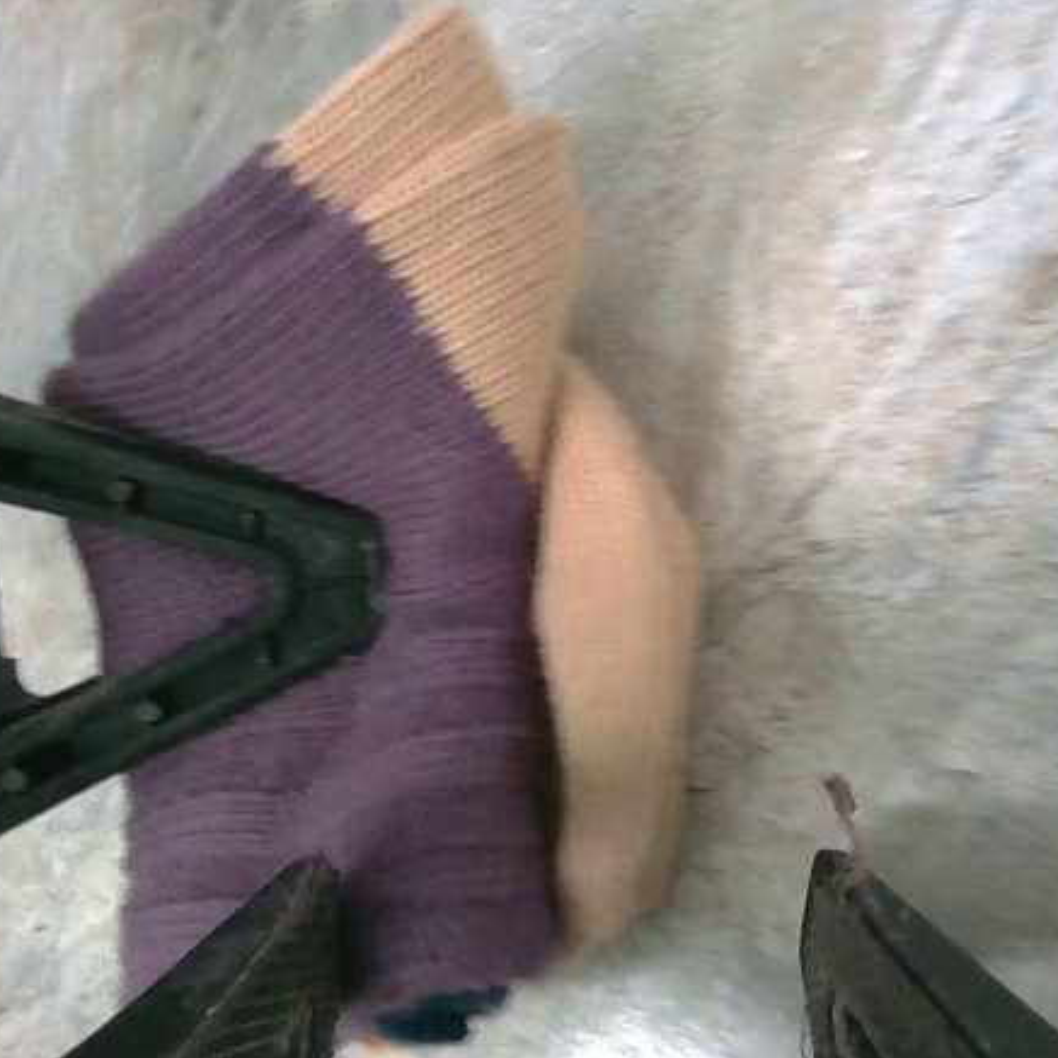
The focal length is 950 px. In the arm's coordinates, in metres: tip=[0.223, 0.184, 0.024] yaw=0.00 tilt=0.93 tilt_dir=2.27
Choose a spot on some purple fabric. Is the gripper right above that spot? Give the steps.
Purple fabric: at (262, 342)
Spot straight below the gripper: (628, 897)
Offset right in the picture: about -0.022 m
Offset up in the picture: about 0.058 m
Picture right, in the arm's axes = (cos(yaw), sin(yaw)) = (cos(0.00), sin(0.00)) = (1.000, 0.000)
Picture up, in the arm's axes = (-sin(yaw), cos(yaw)) = (0.000, 1.000)
Move = offset right * picture right + offset up * picture up = -0.022 * (1.000, 0.000) + 0.058 * (0.000, 1.000) = (-0.022, 0.058) m
New position = tip + move = (0.223, 0.184) + (-0.022, 0.058) = (0.201, 0.242) m
Length of the move = sqrt((-0.022)^2 + 0.058^2) = 0.062 m
Lined up (within 0.02 m)? 0.062 >= 0.02, so no
